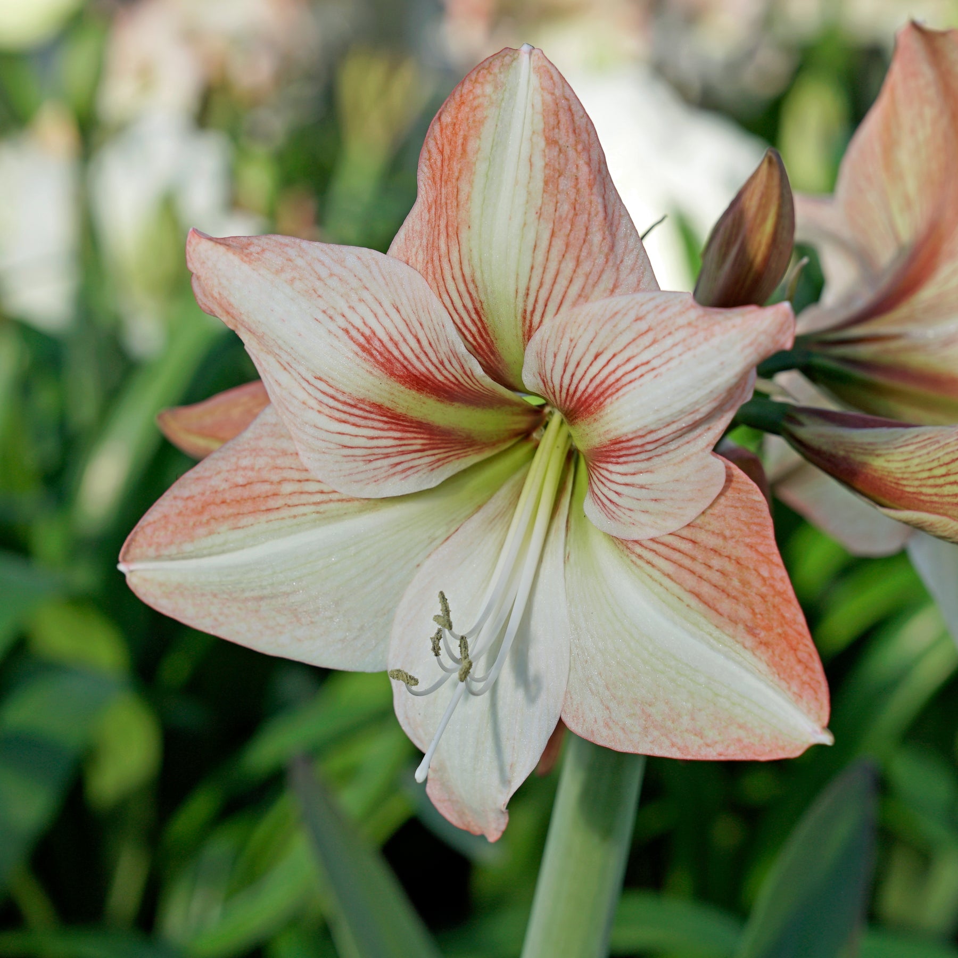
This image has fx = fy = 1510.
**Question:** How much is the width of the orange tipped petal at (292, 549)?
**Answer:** approx. 2.3 inches

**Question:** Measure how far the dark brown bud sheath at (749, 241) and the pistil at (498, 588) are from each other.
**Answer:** approx. 3.8 inches

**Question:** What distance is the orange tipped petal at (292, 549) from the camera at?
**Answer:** approx. 13.8 inches

